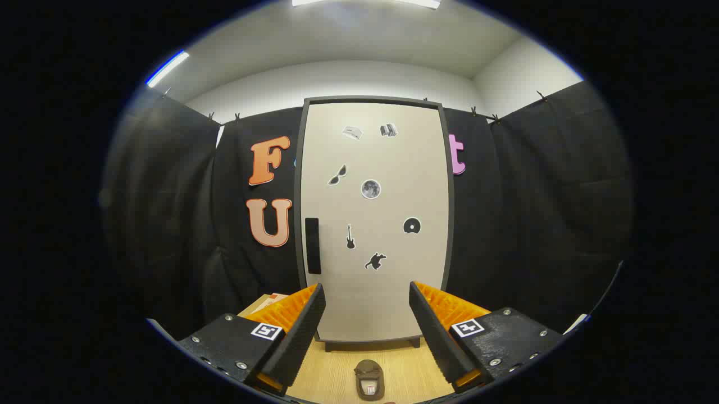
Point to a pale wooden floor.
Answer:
[331,376]

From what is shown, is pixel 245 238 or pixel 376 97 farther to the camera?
pixel 245 238

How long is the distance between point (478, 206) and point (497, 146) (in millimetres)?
550

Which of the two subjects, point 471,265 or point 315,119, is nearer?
point 315,119

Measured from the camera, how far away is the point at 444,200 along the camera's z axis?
0.407m

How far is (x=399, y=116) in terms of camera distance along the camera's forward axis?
0.397 meters

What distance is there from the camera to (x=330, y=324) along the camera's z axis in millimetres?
417

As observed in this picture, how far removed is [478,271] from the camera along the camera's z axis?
1054 mm

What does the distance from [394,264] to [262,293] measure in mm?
1013

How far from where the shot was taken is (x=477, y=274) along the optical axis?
3.458 ft

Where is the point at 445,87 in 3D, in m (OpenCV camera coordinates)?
(0.679, -1.191, 1.110)

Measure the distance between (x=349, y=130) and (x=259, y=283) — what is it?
111.4 cm

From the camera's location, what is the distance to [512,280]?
82.5 centimetres

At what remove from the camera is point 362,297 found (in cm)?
41.3

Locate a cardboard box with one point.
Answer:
[268, 302]

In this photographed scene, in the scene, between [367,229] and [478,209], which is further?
[478,209]

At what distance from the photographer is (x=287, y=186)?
0.919m

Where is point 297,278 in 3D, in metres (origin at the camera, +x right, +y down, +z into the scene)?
(-0.384, 0.454, 0.936)

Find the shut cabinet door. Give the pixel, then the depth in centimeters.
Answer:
[374, 218], 40.5 centimeters

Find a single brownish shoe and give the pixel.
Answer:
[369,379]

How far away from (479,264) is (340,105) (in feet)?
4.321
